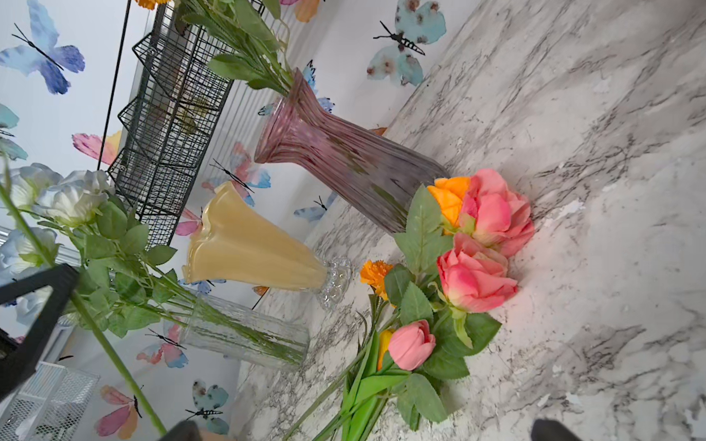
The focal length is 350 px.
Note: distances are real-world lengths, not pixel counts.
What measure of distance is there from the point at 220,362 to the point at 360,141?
0.786m

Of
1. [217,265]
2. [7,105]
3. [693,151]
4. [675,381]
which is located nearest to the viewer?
[675,381]

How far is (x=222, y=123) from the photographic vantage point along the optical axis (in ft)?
2.249

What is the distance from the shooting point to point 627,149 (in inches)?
10.34

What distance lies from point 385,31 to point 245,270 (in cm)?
41.5

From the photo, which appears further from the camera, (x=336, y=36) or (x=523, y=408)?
(x=336, y=36)

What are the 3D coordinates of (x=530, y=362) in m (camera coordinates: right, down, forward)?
(0.136, 0.102, 0.257)

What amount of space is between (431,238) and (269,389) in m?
0.488

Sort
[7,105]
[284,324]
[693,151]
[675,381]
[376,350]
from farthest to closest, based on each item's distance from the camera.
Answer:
[7,105] → [284,324] → [376,350] → [693,151] → [675,381]

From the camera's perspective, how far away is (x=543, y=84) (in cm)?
36.3

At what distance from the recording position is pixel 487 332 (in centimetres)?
29.2

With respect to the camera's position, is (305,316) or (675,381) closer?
(675,381)

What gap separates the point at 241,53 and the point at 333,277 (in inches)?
12.83

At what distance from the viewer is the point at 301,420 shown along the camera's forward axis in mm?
499

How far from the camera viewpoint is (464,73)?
0.502 meters

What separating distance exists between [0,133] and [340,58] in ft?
2.117

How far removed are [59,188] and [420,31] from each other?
0.562 meters

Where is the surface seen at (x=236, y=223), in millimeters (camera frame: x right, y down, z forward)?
(-156, 6, 465)

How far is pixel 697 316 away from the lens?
18.9 cm

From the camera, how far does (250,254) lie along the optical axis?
1.543 ft

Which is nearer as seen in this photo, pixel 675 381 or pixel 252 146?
pixel 675 381

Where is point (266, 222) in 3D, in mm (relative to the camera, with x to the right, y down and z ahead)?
(-125, 5, 504)

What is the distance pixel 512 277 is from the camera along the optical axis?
0.301 meters
